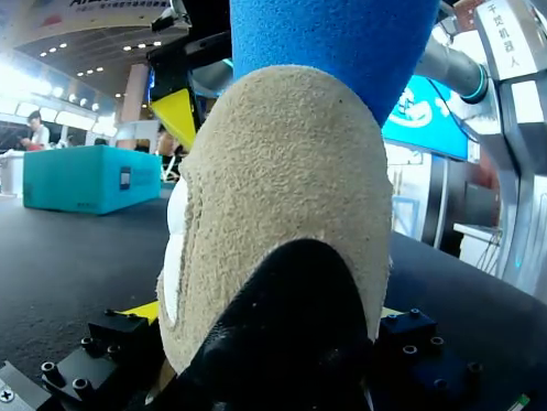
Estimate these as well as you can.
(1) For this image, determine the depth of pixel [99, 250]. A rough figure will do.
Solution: It's roughly 21 cm from the lens.
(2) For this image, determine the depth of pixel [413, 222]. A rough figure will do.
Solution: It's roughly 216 cm from the lens.
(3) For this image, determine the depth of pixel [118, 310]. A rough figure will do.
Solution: It's roughly 12 cm from the lens.
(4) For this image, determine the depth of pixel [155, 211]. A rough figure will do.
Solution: It's roughly 48 cm from the lens.
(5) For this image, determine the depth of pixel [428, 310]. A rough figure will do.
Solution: It's roughly 15 cm from the lens.
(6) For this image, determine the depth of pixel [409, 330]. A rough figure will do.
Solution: It's roughly 6 cm from the lens.
